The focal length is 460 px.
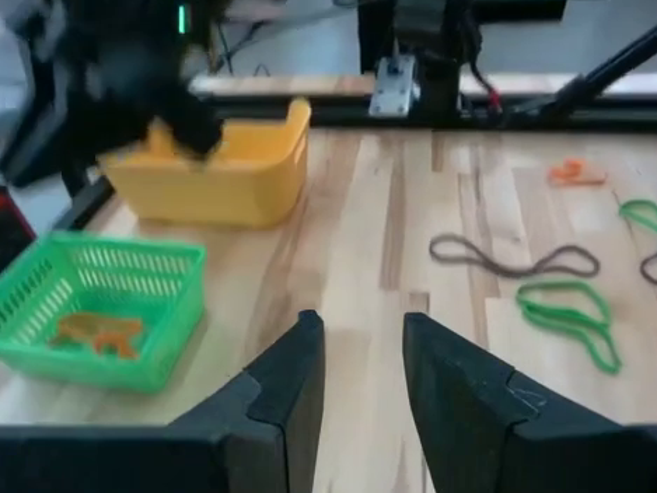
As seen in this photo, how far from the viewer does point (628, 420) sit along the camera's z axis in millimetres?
285

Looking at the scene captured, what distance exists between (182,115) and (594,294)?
0.332 metres

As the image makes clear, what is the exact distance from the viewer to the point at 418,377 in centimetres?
9.2

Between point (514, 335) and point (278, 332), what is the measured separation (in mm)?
180

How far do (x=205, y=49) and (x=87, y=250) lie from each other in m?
0.200

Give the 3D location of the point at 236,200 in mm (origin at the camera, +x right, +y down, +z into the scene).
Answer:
(-87, -43, 425)

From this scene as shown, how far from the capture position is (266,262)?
1.374 feet

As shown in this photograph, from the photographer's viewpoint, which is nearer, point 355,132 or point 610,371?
point 610,371

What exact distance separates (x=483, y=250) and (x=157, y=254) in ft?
0.925

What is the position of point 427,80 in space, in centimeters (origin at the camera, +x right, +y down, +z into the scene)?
(12.1, -20.2, 55.5)

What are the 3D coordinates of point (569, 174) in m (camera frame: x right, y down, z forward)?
(0.257, -0.077, 0.486)

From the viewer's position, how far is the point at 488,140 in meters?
0.551

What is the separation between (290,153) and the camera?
1.352 feet

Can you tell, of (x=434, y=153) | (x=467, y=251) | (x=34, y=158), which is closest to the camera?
(x=34, y=158)

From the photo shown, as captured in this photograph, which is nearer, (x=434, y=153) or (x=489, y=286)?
(x=489, y=286)

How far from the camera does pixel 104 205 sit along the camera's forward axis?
503 mm

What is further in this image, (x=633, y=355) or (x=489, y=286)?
(x=489, y=286)

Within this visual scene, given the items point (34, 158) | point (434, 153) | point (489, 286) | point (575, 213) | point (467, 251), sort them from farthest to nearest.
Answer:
point (434, 153), point (575, 213), point (467, 251), point (489, 286), point (34, 158)

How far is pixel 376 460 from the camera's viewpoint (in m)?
0.278

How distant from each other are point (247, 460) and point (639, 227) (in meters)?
0.480

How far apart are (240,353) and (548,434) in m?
0.313

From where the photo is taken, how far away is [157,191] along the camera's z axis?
436 millimetres

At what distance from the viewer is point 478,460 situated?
0.066 meters
